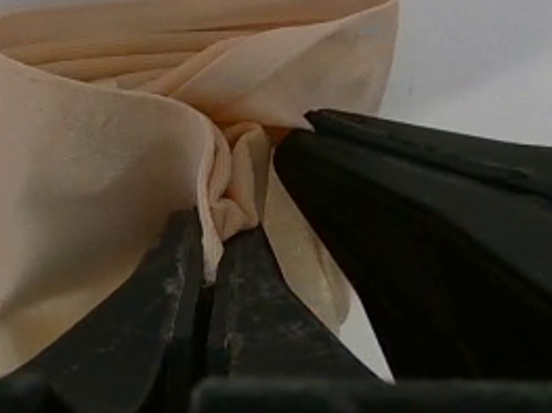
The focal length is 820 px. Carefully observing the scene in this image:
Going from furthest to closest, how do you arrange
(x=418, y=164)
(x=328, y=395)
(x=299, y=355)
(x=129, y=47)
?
1. (x=129, y=47)
2. (x=418, y=164)
3. (x=299, y=355)
4. (x=328, y=395)

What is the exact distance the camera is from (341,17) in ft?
0.524

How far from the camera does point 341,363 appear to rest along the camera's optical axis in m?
0.083

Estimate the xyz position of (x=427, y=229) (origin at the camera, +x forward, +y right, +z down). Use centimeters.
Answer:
(12.5, 2.3, 0.3)

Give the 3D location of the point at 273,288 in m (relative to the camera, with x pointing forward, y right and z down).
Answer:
(0.105, 0.000, 0.010)

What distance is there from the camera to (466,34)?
0.667 ft

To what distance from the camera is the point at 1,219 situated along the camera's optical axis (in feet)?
0.506

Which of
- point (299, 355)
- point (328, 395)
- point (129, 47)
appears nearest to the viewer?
point (328, 395)

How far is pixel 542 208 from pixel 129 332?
59 millimetres

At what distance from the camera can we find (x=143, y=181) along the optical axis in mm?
147

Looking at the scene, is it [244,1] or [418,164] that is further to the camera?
[244,1]

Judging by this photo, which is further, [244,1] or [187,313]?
[244,1]

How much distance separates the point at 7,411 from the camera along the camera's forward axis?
1.40 inches

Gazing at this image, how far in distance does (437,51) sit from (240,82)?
0.072m

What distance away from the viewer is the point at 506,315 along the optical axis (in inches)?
4.45

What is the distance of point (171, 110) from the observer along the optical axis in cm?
14.1

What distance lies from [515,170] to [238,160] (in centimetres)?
5.0

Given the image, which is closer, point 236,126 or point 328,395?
point 328,395

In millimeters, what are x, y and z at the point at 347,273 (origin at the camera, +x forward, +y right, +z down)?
(150, 13, 12)

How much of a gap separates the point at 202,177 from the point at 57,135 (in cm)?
2.7

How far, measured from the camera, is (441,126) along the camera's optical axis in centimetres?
21.3

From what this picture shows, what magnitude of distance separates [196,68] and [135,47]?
1.7 centimetres

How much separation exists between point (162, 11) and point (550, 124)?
0.408 feet
